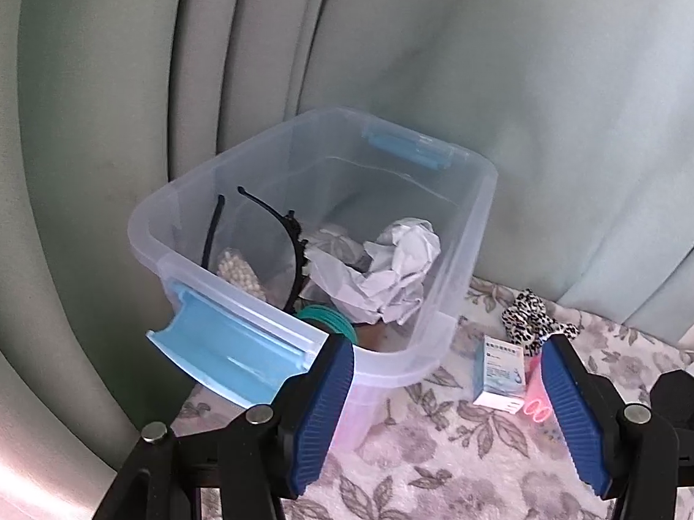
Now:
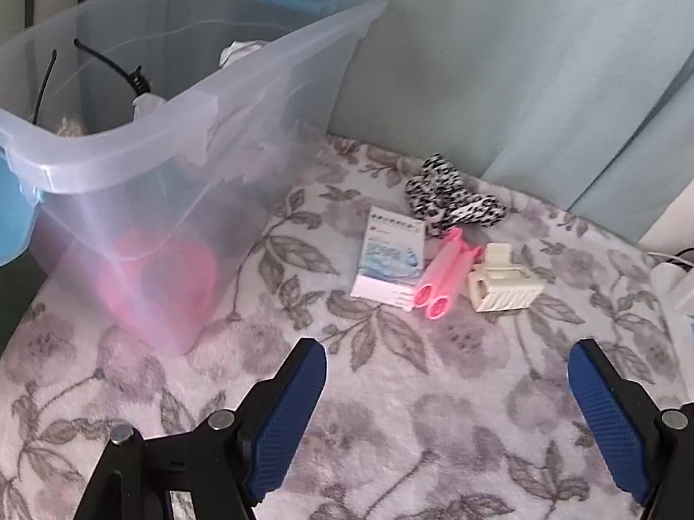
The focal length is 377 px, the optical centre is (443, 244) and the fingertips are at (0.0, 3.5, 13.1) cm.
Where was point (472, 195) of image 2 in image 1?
[554, 322]
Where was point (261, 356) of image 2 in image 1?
[415, 450]
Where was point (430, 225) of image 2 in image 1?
[525, 347]
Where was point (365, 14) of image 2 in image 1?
[490, 195]
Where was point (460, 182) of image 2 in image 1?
[544, 310]
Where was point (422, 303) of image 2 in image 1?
[531, 412]
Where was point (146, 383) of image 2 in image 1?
[326, 472]
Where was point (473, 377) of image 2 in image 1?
[559, 458]
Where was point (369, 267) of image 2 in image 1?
[490, 385]
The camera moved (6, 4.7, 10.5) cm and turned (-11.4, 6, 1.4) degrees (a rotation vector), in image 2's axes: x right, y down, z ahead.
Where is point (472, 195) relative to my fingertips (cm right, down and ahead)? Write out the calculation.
In image 1: (554, 322)
Lens distortion: too large to triangulate
Estimated depth ≈ 33.9 cm
Right of the camera = (x − centre x) × depth ÷ focal length = (472 − 443) × 33.9 ÷ 377 = 2.6 cm
Down from the camera = (y − centre y) × depth ÷ focal length = (195 − 244) × 33.9 ÷ 377 = -4.4 cm
From the fingertips = (right, down, depth) − fingertips = (2.6, -4.4, 33.9) − (0.0, 3.5, 13.1) = (2.6, -7.9, 20.8) cm
If I closed now, would that point be between the fingertips? no
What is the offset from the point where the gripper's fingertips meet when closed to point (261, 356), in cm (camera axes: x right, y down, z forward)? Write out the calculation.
In image 1: (415, 450)
Lens distortion: too large to triangulate
Estimated depth ≈ 20.5 cm
Right of the camera ≈ -11.1 cm
Down from the camera ≈ 6.9 cm
From the fingertips = (right, down, depth) − fingertips = (-11.1, 6.9, 20.5) − (0.0, 3.5, 13.1) = (-11.1, 3.4, 7.4) cm
If I closed now, would that point be between the fingertips? no
